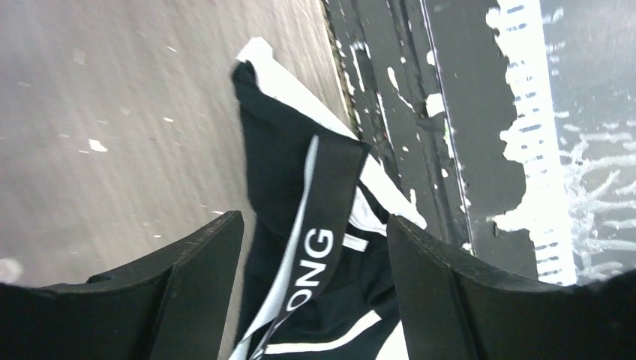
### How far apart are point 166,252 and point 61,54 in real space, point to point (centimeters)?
Approximately 23.0 cm

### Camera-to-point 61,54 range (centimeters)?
Approximately 23.4 cm

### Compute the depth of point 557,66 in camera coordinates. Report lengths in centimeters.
Approximately 20.5 cm

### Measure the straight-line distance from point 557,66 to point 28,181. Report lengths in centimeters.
Approximately 39.9 cm

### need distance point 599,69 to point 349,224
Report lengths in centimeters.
Approximately 18.9 cm

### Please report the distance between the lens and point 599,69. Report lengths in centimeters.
Approximately 20.4 cm

